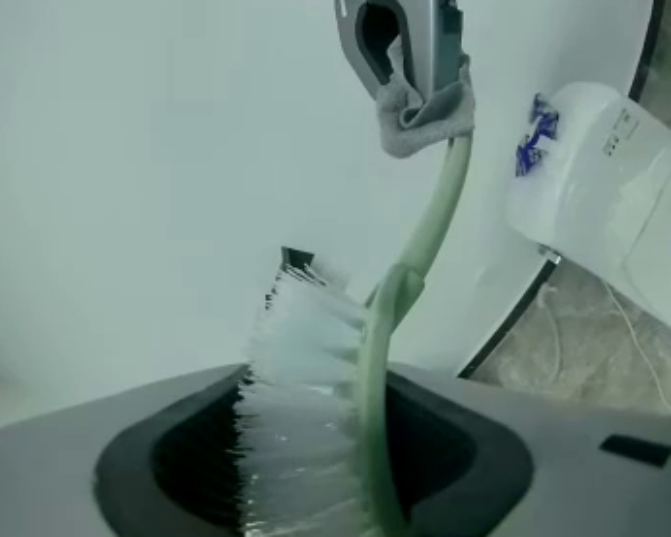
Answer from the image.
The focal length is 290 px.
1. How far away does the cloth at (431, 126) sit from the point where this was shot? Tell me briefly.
The cloth at (431, 126) appears at a camera distance of 16.1 cm.
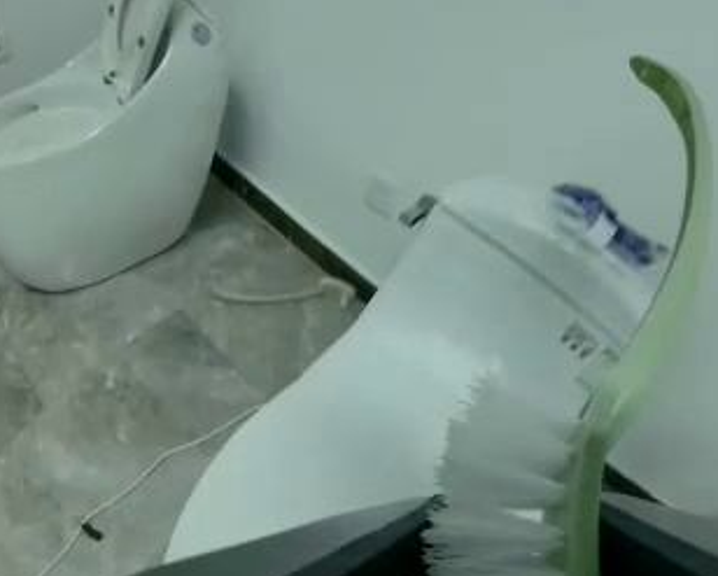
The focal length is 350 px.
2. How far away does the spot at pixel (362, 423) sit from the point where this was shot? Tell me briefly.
The spot at pixel (362, 423) appears at a camera distance of 42.7 cm.
